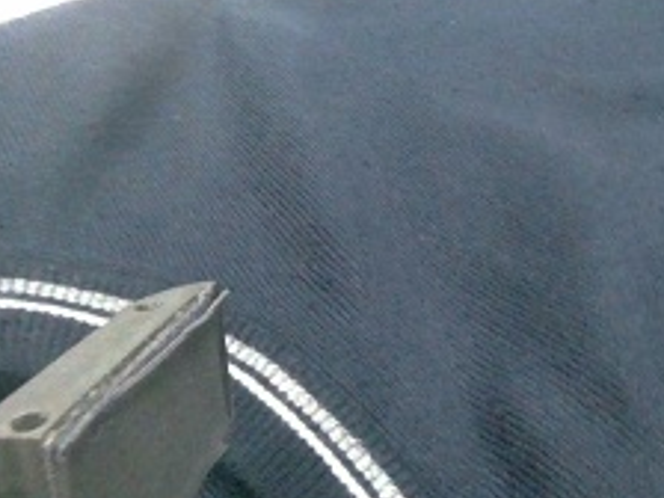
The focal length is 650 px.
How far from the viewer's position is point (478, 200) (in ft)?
0.588

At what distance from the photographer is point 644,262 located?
0.164 metres

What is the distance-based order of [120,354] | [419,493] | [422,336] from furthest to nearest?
[422,336], [419,493], [120,354]

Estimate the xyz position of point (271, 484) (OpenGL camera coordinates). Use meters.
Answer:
(-0.011, -0.046, -0.128)

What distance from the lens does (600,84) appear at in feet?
0.733

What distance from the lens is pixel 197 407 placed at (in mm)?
89

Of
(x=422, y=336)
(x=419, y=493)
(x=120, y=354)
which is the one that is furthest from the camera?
(x=422, y=336)

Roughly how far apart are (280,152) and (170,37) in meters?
0.067

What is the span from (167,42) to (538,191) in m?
0.128

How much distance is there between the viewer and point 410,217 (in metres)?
0.176

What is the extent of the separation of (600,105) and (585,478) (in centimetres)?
14.1

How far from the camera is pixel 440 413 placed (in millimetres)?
137

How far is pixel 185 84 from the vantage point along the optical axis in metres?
0.211

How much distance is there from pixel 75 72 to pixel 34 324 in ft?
0.320

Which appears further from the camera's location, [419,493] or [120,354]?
[419,493]

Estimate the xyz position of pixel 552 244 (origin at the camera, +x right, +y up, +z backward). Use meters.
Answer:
(0.060, 0.001, -0.167)

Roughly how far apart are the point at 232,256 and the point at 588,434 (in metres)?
0.095

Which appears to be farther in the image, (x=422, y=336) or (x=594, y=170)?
(x=594, y=170)

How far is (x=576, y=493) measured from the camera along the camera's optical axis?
0.122 meters

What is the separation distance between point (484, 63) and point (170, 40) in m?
0.106

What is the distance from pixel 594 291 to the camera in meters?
0.156

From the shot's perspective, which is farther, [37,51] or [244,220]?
[37,51]

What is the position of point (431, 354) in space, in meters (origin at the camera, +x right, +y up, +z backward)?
(0.023, -0.024, -0.147)
